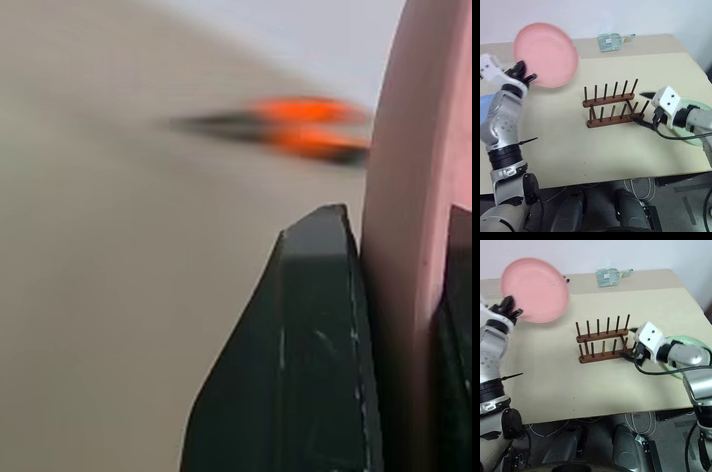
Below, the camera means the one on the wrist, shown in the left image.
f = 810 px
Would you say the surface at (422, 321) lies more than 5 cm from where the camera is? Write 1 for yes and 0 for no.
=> 1
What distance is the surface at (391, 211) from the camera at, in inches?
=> 3.0 in
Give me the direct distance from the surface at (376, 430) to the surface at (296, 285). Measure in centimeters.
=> 1.6 cm
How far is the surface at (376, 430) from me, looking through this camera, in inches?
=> 2.5 in
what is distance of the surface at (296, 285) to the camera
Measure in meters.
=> 0.074 m
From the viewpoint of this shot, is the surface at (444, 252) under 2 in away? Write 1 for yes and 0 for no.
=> 0
